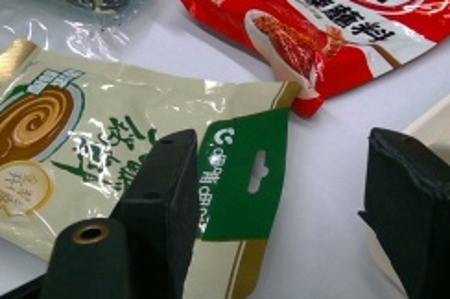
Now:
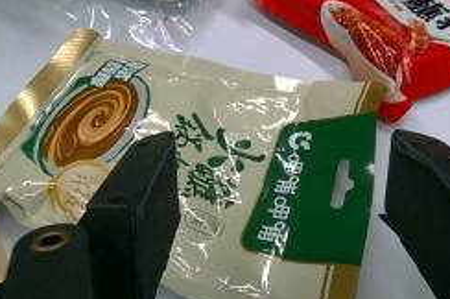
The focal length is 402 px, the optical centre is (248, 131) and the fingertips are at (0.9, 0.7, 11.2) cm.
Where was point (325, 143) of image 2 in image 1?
[246, 137]
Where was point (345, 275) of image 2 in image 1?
[254, 249]
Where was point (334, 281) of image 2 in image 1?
[245, 254]
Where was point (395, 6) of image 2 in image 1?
[315, 15]
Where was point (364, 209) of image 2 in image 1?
[275, 192]
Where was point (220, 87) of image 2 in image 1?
[153, 92]
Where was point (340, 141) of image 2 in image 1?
[258, 134]
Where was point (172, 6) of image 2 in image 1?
[109, 18]
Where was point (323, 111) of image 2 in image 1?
[245, 109]
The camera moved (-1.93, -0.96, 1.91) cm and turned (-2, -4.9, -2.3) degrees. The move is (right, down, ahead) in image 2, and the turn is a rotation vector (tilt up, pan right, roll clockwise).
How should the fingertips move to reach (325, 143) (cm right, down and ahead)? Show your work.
Same point in image 1: (246, 137)
Lens distortion: small
Corrected for the turn = (246, 137) rotated by (2, 4.9, 2.3) degrees = (280, 124)
Shift in x = 280 - 325 = -45 px
Pixels from centre = 280 - 248 = 32 px
Depth = (focal length * move right - pixels from centre * move ahead) / shift = (402 * (-1.93) - 32 * 1.91) / (-45) = (-775.86 - 61.12) / (-45) = -836.98 / (-45) = 18.6 cm
Right of the camera = (x - centre x) * depth / focal length = (325 - 248) * 18.6 / 402 = 3.6 cm
Down from the camera = (y - centre y) * depth / focal length = (143 - 131) * 18.6 / 402 = 0.6 cm
From the fingertips = (right, down, depth) - fingertips = (3.6, 0.6, 18.6) - (0.9, 0.7, 11.2) = (2.7, -0.1, 7.4) cm
Would closing now pinch that exact spot? no
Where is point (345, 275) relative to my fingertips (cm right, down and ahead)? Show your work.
Same point in image 1: (254, 249)
Lens distortion: small
Corrected for the turn = (254, 249) rotated by (2, 4.9, 2.3) degrees = (284, 235)
Shift in x = 284 - 345 = -61 px
Pixels from centre = 284 - 248 = 36 px
Depth = (focal length * move right - pixels from centre * move ahead) / shift = (402 * (-1.93) - 36 * 1.91) / (-61) = (-775.86 - 68.76) / (-61) = -844.62 / (-61) = 13.8 cm
Right of the camera = (x - centre x) * depth / focal length = (345 - 248) * 13.8 / 402 = 3.3 cm
Down from the camera = (y - centre y) * depth / focal length = (275 - 131) * 13.8 / 402 = 4.9 cm
From the fingertips = (right, down, depth) - fingertips = (3.3, 4.9, 13.8) - (0.9, 0.7, 11.2) = (2.4, 4.2, 2.6) cm
Would closing now pinch that exact spot? no
